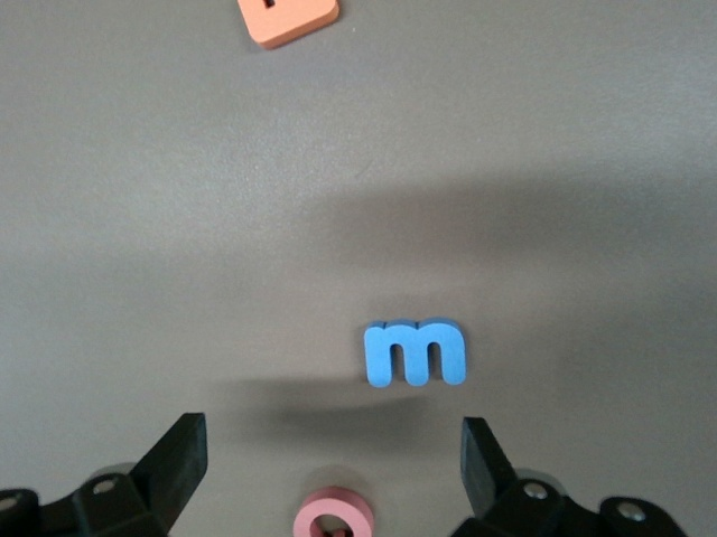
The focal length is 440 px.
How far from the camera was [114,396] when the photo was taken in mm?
186

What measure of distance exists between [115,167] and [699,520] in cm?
26.5

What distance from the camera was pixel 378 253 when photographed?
0.535 feet

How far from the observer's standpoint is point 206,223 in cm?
16.8

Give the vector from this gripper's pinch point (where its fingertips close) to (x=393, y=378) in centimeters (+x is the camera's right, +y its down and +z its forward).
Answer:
(2.3, -2.1, 0.7)

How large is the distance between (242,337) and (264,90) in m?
0.095

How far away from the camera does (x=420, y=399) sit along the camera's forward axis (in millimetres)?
172

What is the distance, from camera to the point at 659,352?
0.518ft

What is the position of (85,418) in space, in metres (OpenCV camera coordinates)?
(-0.122, 0.064, 0.190)

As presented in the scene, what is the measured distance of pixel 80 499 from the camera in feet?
0.338

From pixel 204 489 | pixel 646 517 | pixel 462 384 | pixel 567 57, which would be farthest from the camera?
pixel 204 489

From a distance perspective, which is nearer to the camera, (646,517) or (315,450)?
(646,517)

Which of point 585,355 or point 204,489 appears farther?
point 204,489

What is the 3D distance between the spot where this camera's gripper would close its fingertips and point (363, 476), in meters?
0.030

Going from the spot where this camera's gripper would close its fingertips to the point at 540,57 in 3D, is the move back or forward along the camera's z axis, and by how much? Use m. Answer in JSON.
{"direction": "back", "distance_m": 0.019}

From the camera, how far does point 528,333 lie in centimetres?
16.2

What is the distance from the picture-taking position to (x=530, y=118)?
0.149 m

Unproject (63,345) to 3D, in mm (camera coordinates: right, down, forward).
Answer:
(-128, 31, 184)

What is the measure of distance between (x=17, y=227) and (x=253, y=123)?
0.109 metres

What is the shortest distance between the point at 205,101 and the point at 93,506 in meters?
0.132

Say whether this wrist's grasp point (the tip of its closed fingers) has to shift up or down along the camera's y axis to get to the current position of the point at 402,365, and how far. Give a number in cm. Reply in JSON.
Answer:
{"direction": "up", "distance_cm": 2.6}

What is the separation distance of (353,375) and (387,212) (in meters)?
0.066

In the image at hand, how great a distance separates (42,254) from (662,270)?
0.788 feet

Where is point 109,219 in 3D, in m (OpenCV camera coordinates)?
(-0.101, -0.021, 0.172)

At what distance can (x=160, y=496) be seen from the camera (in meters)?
0.119

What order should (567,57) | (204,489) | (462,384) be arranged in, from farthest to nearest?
(204,489) → (462,384) → (567,57)

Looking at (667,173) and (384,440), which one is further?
(384,440)
